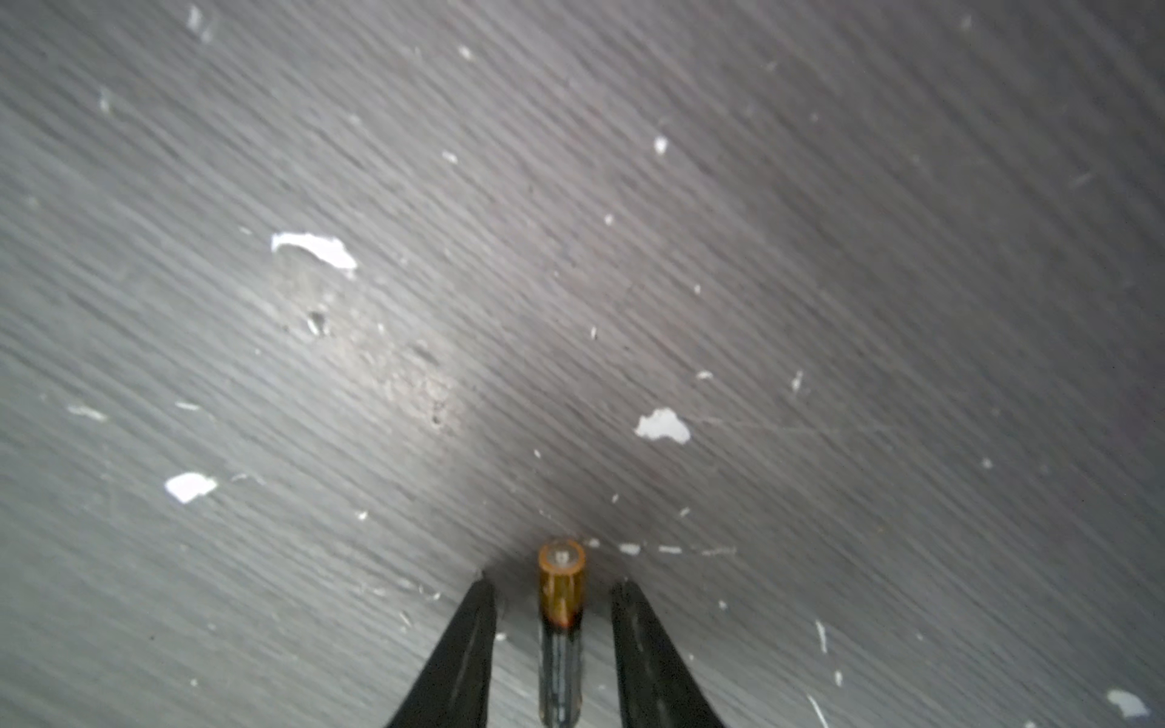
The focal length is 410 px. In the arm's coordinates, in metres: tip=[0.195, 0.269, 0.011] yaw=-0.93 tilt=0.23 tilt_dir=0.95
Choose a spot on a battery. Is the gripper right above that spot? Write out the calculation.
Battery: at (560, 557)
Spot straight below the gripper: (551, 601)
Gap right in the picture ≈ 0.002 m
Gap up in the picture ≈ 0.013 m
Picture right, in the arm's axes = (cos(yaw), sin(yaw)) = (cos(-0.93), sin(-0.93)) = (0.598, -0.802)
Picture up, in the arm's axes = (-sin(yaw), cos(yaw)) = (0.802, 0.598)
Move = gap right × picture right + gap up × picture up = 0.002 × (0.598, -0.802) + 0.013 × (0.802, 0.598) = (0.012, 0.006) m
New position = tip + move = (0.195, 0.269) + (0.012, 0.006) = (0.207, 0.275) m
Length of the move = √(0.012² + 0.006²) = 0.013 m
Lined up (within 0.02 m)? 0.013 < 0.02, so yes
